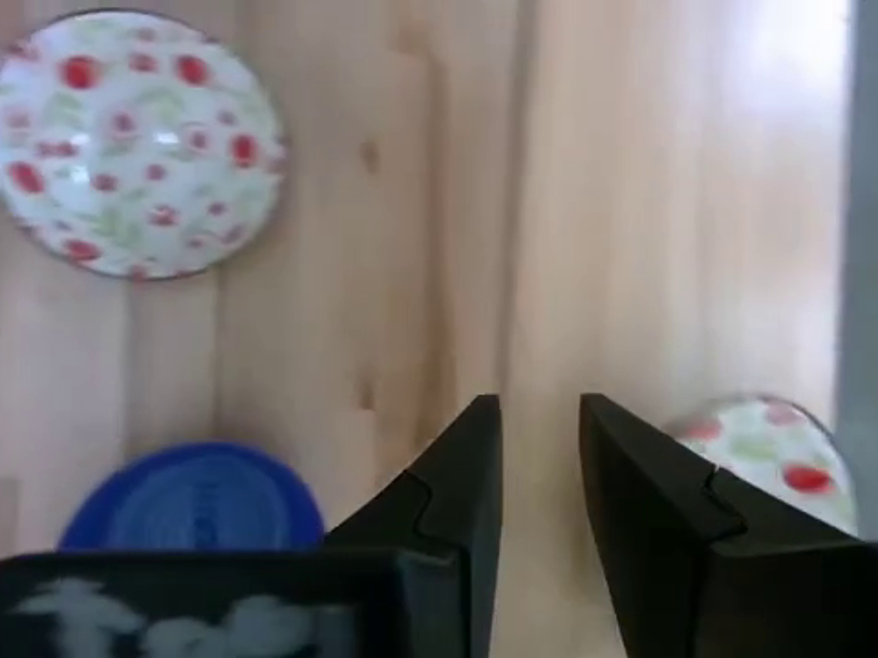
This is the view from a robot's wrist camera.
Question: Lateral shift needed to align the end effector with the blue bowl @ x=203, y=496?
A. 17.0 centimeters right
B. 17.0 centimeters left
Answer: B

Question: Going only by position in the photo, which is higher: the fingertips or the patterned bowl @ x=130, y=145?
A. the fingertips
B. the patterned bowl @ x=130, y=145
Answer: B

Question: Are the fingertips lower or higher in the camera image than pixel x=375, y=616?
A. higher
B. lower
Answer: A

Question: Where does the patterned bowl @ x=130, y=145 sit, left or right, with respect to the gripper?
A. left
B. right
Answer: A

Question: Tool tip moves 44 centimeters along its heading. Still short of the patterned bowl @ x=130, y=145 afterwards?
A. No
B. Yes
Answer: A

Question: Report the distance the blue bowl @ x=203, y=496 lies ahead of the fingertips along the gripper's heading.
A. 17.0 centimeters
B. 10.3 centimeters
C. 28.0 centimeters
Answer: A

